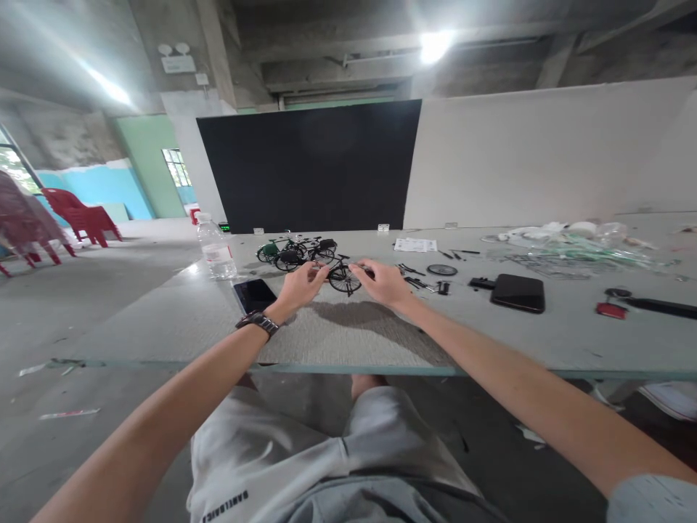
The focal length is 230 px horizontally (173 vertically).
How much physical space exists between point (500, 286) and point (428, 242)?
35.5cm

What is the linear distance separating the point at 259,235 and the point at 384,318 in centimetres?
78.7

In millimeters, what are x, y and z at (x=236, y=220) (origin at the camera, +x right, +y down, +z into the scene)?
(-515, -249, 958)

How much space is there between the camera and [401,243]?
0.862 m

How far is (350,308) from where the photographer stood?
17.70 inches

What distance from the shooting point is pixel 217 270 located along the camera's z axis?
0.524m

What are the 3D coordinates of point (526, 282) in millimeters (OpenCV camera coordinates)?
(380, 60, 570)

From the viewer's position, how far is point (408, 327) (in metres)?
0.407

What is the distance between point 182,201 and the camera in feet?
16.388

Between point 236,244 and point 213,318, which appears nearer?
point 213,318

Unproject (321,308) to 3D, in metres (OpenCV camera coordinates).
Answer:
(-0.056, 0.122, 0.445)

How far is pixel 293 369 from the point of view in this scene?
31.9 cm

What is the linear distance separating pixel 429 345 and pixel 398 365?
69mm

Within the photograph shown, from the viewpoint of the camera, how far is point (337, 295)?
49.2 centimetres

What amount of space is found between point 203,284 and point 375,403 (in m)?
0.553

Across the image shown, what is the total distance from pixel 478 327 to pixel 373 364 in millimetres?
208

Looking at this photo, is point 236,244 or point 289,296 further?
point 236,244

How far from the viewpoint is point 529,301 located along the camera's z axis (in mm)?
506

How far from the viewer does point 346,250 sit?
76.7 cm

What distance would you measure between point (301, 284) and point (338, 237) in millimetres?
564
